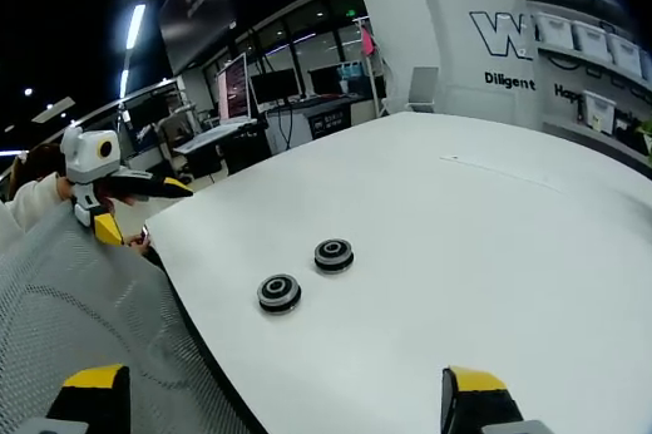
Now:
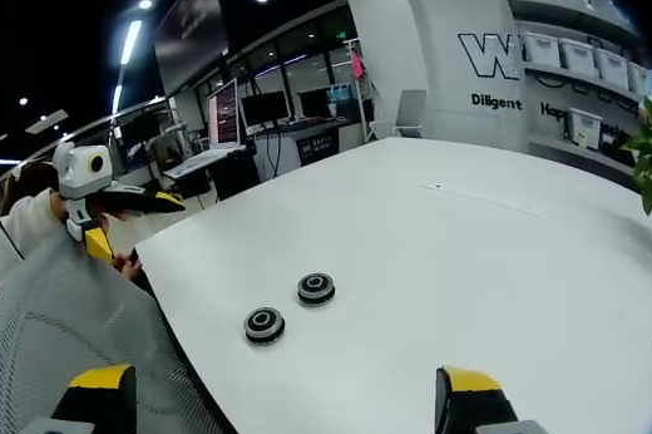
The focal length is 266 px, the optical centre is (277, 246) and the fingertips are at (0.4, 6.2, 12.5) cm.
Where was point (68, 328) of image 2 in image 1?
[72, 298]
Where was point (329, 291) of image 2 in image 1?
[347, 257]
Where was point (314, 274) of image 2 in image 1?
[331, 239]
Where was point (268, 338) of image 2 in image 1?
[283, 306]
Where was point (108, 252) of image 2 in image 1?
[117, 238]
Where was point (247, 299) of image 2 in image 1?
[260, 267]
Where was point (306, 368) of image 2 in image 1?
[320, 339]
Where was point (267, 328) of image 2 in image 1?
[282, 295]
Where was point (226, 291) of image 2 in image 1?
[238, 263]
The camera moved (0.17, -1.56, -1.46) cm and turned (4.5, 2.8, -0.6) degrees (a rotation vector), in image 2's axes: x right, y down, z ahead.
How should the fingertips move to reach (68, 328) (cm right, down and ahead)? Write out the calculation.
Same point in image 1: (72, 298)
Lens distortion: too large to triangulate
Estimated depth ≈ 19.9 cm
Right of the camera ≈ -21.3 cm
Down from the camera ≈ 8.3 cm
From the fingertips = (right, down, depth) - fingertips = (-21.3, 8.3, 19.9) - (0.4, 6.2, 12.5) = (-21.7, 2.1, 7.4) cm
Is that point where the fingertips would close? no
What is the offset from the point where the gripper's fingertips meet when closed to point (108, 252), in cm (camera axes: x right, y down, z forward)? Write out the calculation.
Same point in image 1: (117, 238)
Lens distortion: too large to triangulate
Estimated depth ≈ 24.1 cm
Right of the camera ≈ -17.9 cm
Down from the camera ≈ 0.6 cm
From the fingertips = (right, down, depth) - fingertips = (-17.9, 0.6, 24.1) - (0.4, 6.2, 12.5) = (-18.3, -5.6, 11.6) cm
Is that point where the fingertips would close? no
